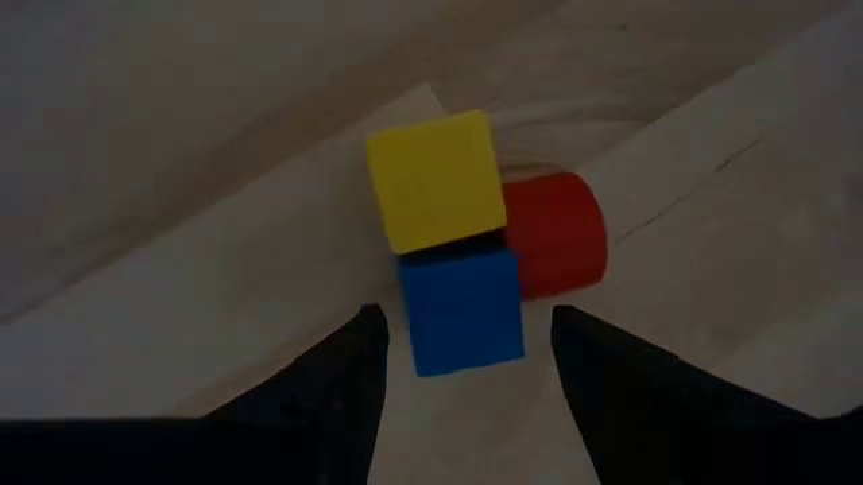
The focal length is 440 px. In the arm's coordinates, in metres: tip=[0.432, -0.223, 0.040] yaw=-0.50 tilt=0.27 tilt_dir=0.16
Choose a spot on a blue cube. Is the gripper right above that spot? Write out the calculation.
Blue cube: pixel (460, 310)
Where the gripper would land: (471, 319)
Offset right in the picture ≈ -0.003 m
Offset up in the picture ≈ 0.002 m
Picture right, in the arm's axes = (cos(yaw), sin(yaw)) = (cos(-0.50), sin(-0.50)) = (0.878, -0.479)
Picture up, in the arm's axes = (-sin(yaw), cos(yaw)) = (0.479, 0.878)
Move = offset right · picture right + offset up · picture up = -0.003 · (0.878, -0.479) + 0.002 · (0.479, 0.878) = (-0.002, 0.003) m
Goal = tip + move = (0.432, -0.223) + (-0.002, 0.003) = (0.430, -0.220) m
Distance to move = √((-0.002)² + 0.003²) = 0.004 m
Lined up (within 0.02 m)? 0.004 < 0.02, so yes
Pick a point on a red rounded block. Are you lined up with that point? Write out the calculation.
Red rounded block: pixel (560, 236)
Where the gripper would land: (471, 319)
Offset right in the picture ≈ 0.028 m
Offset up in the picture ≈ 0.019 m
Picture right, in the arm's axes = (cos(yaw), sin(yaw)) = (cos(-0.50), sin(-0.50)) = (0.878, -0.479)
Picture up, in the arm's axes = (-sin(yaw), cos(yaw)) = (0.479, 0.878)
Move = offset right · picture right + offset up · picture up = 0.028 · (0.878, -0.479) + 0.019 · (0.479, 0.878) = (0.034, 0.003) m
Goal = tip + move = (0.432, -0.223) + (0.034, 0.003) = (0.466, -0.220) m
Distance to move = √(0.034² + 0.003²) = 0.034 m
Lined up (within 0.02 m)? 0.034 ≥ 0.02, so no
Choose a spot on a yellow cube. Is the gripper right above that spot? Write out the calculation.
Yellow cube: pixel (434, 181)
Where the gripper would land: (471, 319)
Offset right in the picture ≈ -0.010 m
Offset up in the picture ≈ 0.035 m
Picture right, in the arm's axes = (cos(yaw), sin(yaw)) = (cos(-0.50), sin(-0.50)) = (0.878, -0.479)
Picture up, in the arm's axes = (-sin(yaw), cos(yaw)) = (0.479, 0.878)
Move = offset right · picture right + offset up · picture up = -0.010 · (0.878, -0.479) + 0.035 · (0.479, 0.878) = (0.008, 0.036) m
Goal = tip + move = (0.432, -0.223) + (0.008, 0.036) = (0.440, -0.187) m
Distance to move = √(0.008² + 0.036²) = 0.037 m
Lined up (within 0.02 m)? 0.037 ≥ 0.02, so no
